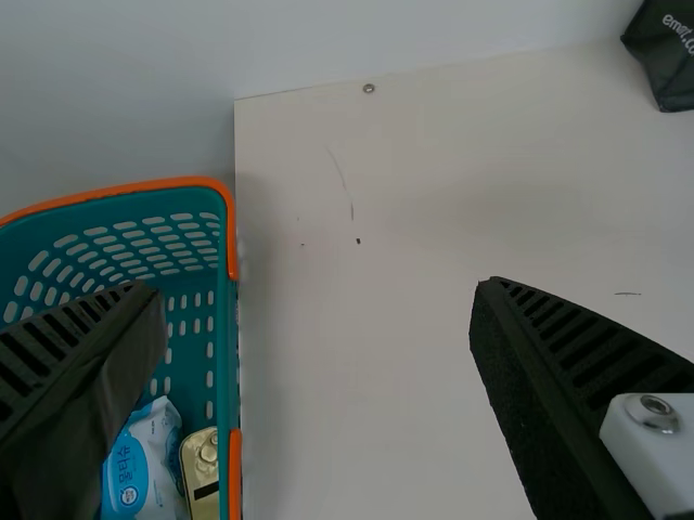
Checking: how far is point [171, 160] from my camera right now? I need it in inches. 23.8in
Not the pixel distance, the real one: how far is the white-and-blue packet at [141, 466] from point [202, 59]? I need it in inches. 17.5in
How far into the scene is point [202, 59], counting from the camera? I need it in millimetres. 470mm
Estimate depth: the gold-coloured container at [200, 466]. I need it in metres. 0.444m
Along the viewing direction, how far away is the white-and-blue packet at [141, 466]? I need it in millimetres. 440mm
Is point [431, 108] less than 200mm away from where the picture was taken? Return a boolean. false
